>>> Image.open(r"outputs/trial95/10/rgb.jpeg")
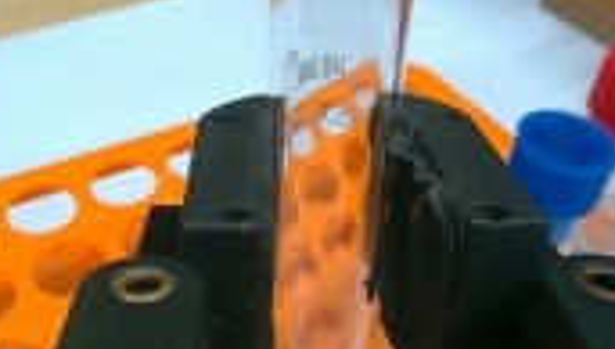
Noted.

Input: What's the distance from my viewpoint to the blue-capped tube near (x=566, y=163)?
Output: 4.9 inches.
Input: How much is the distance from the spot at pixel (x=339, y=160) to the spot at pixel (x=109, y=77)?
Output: 10.5 inches.
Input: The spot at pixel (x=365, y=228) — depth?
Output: 3.4 inches.
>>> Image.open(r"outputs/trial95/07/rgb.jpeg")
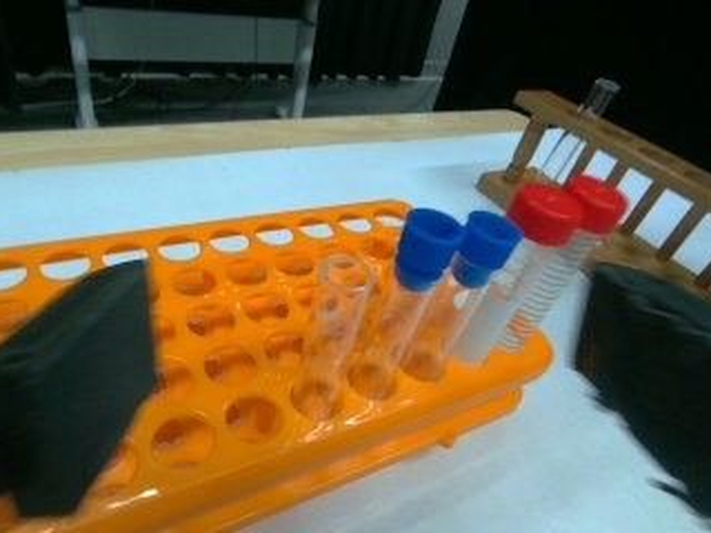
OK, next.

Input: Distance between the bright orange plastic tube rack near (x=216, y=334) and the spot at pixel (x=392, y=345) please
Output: 2.7 inches.
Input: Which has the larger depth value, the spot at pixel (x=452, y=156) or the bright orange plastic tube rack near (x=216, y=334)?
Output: The spot at pixel (x=452, y=156).
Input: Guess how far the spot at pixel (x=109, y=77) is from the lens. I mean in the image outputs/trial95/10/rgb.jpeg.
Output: 12.8 inches.
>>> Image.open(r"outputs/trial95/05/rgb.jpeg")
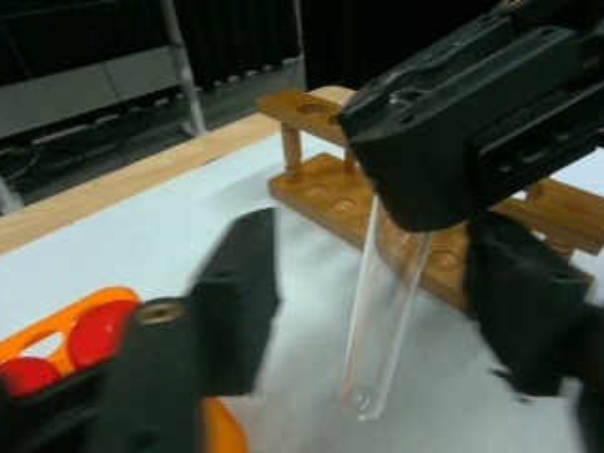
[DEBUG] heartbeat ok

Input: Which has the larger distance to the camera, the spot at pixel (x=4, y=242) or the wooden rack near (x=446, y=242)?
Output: The spot at pixel (x=4, y=242).
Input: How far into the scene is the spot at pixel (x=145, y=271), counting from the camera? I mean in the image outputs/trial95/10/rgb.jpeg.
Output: 2.8 inches.
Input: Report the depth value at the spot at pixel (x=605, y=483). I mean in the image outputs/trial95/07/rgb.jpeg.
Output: 8.7 inches.
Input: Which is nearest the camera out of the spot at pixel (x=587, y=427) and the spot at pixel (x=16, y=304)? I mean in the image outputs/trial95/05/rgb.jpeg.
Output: The spot at pixel (x=587, y=427).
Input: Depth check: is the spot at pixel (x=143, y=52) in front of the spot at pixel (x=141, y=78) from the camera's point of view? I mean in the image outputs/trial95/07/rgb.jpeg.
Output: Yes.
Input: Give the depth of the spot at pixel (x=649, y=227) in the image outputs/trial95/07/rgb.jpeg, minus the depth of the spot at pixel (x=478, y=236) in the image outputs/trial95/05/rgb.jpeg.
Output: 13.7 inches.
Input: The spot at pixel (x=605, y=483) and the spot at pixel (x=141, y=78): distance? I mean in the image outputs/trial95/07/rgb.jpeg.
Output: 85.4 inches.
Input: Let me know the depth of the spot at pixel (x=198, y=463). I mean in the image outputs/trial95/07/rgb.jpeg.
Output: 5.4 inches.
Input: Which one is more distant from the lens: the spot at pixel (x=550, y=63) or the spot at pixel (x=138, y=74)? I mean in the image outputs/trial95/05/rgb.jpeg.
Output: The spot at pixel (x=138, y=74).
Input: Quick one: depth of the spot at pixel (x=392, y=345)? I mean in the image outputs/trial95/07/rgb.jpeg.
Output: 6.1 inches.
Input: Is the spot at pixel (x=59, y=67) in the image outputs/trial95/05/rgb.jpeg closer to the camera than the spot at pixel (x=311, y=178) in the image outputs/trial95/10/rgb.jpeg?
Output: No.
